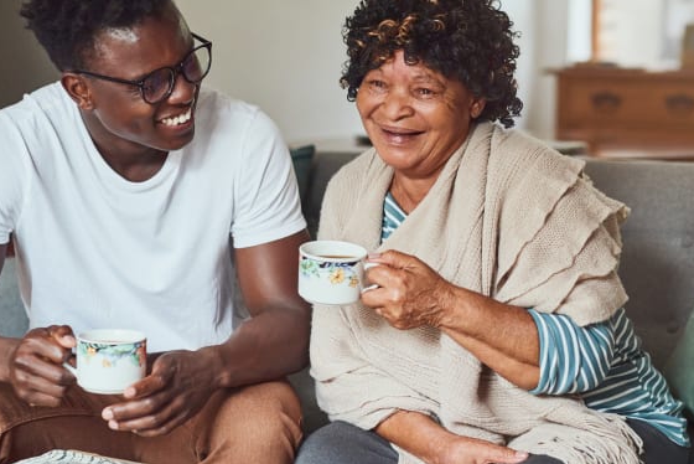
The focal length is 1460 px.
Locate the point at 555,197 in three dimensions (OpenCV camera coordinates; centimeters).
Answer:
(28, -5, 197)

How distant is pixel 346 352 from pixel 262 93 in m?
2.64

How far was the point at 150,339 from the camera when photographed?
217 centimetres

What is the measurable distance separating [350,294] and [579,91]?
12.3ft

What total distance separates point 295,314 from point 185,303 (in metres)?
0.17

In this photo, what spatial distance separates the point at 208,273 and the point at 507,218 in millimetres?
477

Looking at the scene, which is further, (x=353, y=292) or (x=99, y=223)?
(x=99, y=223)

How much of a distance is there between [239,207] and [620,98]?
336 centimetres

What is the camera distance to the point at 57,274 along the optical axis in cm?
217

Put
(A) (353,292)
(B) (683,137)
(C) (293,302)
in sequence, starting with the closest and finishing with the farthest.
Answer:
(A) (353,292) < (C) (293,302) < (B) (683,137)

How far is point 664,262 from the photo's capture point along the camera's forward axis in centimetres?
242

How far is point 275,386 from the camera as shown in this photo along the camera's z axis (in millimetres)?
2120

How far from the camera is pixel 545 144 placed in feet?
7.18

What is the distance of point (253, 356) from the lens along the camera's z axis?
2.07 metres

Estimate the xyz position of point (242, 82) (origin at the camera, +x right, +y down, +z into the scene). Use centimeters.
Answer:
(-33, -47, 456)

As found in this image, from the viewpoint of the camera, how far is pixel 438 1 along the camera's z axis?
199 cm

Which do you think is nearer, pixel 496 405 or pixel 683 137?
pixel 496 405

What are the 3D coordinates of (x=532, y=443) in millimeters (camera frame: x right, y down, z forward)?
(244, 279, 1925)

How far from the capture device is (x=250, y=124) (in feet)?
7.27

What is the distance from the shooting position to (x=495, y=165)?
202 centimetres

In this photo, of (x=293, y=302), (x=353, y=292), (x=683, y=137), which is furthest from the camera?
(x=683, y=137)

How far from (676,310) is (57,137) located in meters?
1.04
